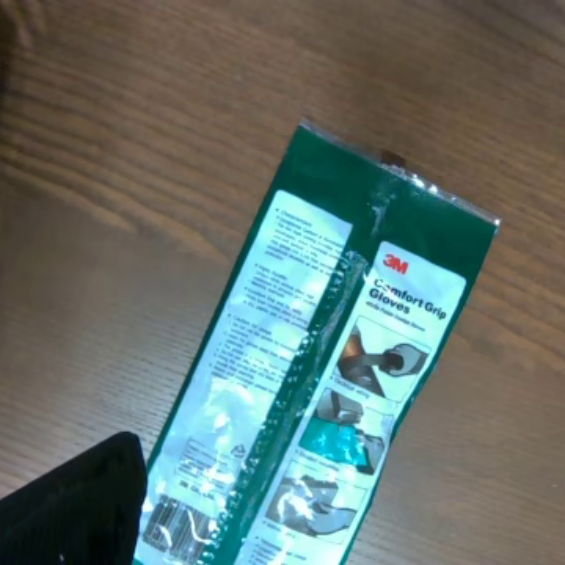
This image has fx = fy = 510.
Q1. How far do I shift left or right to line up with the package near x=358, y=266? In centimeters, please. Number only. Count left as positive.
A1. -0.3

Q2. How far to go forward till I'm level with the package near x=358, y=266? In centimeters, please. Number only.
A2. 20.9

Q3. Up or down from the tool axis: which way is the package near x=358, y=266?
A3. down

